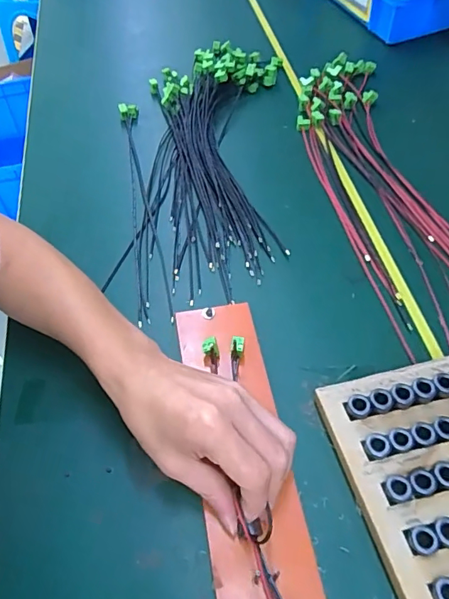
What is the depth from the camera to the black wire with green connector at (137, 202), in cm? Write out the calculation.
Opposite edges: (127, 103), (147, 320)
Actual size across the view: about 26.5 cm
Size in pixels = sqrt((147 - 127)^2 + (320 - 103)^2) = 218 px
Focal length: about 470 px
Depth = focal length * actual size / size in pixels = 470 * 26.5 / 218 = 57.1 cm
